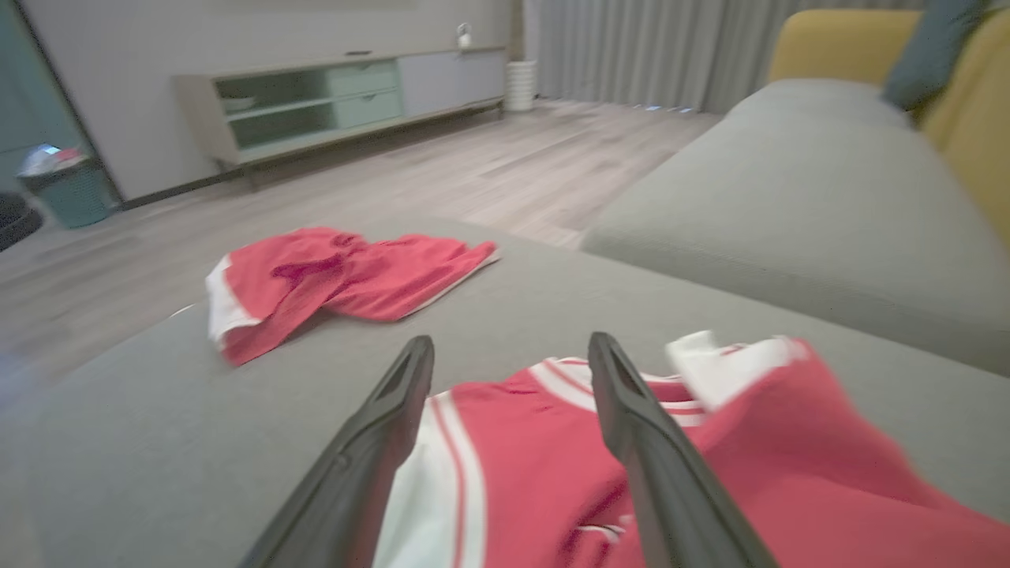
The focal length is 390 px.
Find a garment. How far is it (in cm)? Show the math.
Position in the image: (310, 269)
Edge pixels: (210, 313), (462, 242)
Apparent size = sqrt((462 - 210)**2 + (313 - 242)**2) = 262 px
Actual size ~ 24.9 cm
Distance from the camera = focal length * actual size / apparent size = 390 * 24.9 / 262 = 37.1 cm
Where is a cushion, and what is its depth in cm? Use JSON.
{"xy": [808, 211], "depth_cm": 53.0}
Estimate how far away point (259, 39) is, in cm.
192.2
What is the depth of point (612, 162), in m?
1.999
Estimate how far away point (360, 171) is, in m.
2.043
